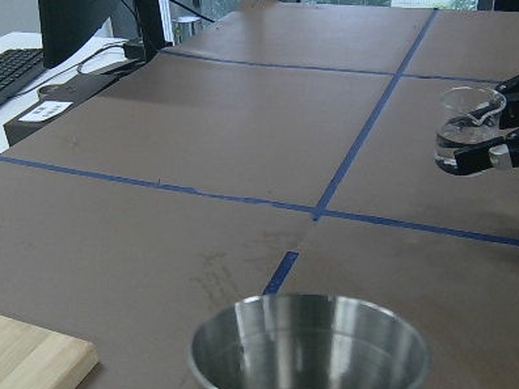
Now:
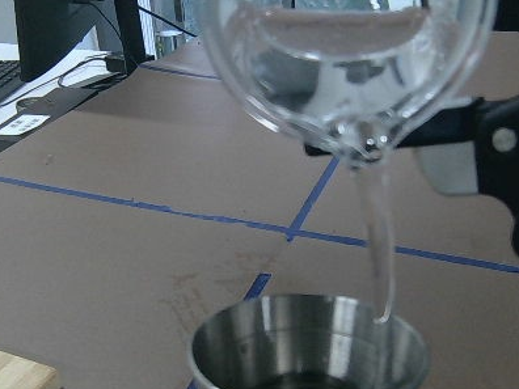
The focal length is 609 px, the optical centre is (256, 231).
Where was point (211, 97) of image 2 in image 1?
[232, 81]
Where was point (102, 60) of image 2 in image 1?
[121, 47]
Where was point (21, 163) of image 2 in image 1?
[46, 148]
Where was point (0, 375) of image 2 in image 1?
[39, 349]
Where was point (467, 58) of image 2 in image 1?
moved
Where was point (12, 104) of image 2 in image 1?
[33, 91]
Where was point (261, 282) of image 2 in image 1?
[289, 260]
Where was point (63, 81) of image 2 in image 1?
[82, 69]
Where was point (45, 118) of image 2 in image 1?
[67, 104]
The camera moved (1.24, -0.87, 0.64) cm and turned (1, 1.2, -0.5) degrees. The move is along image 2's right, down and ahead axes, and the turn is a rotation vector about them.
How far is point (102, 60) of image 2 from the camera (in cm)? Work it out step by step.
Match in image 1: (121, 47)
Lens distortion: small
With the camera's turn undone = (121, 47) rotated by (-1, -1.2, 0.5) degrees = (110, 56)
Shift in x = 110 − 102 = 8 px, too small to triangulate
Depth ≈ 134.1 cm
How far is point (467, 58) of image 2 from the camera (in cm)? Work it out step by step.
Match in image 1: it moved, so can't triangulate
Depth ≈ 11.9 cm
